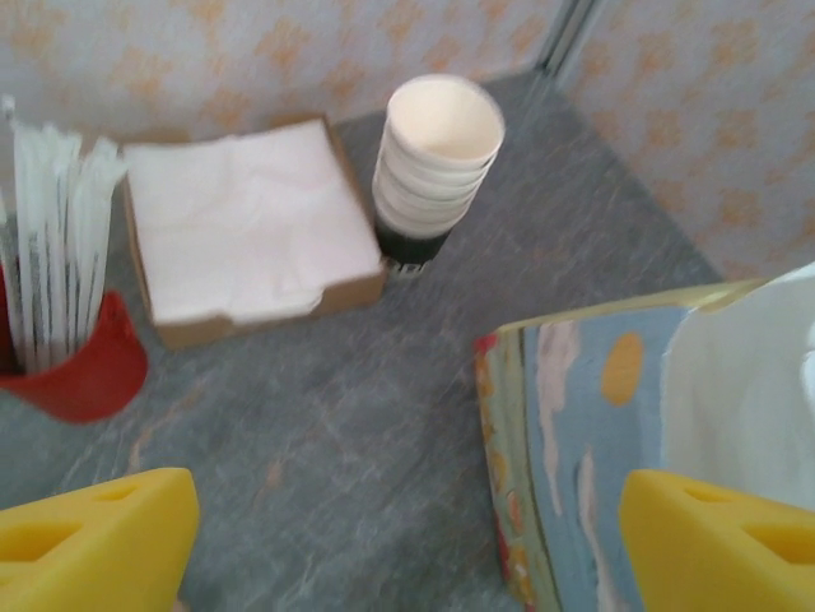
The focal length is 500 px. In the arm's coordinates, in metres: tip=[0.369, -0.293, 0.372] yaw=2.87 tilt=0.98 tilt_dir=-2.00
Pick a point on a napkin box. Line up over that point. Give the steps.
Napkin box: at (242, 225)
Spot straight below the gripper: (315, 563)
Gap right in the image ≈ -0.093 m
Gap up in the image ≈ 0.285 m
Image right, in the arm's axes = (cos(yaw), sin(yaw)) = (cos(2.87), sin(2.87)) = (-0.963, 0.268)
Image up, in the arm's axes = (-sin(yaw), cos(yaw)) = (-0.268, -0.963)
Move = gap right * image right + gap up * image up = -0.093 * (-0.963, 0.268) + 0.285 * (-0.268, -0.963) = (0.013, -0.299) m
Target = tip + move = (0.369, -0.293) + (0.013, -0.299) = (0.382, -0.592) m
Distance to move = sqrt(0.013^2 + (-0.299)^2) = 0.299 m
Lined up already (within 0.02 m)? 0.299 >= 0.02, so no
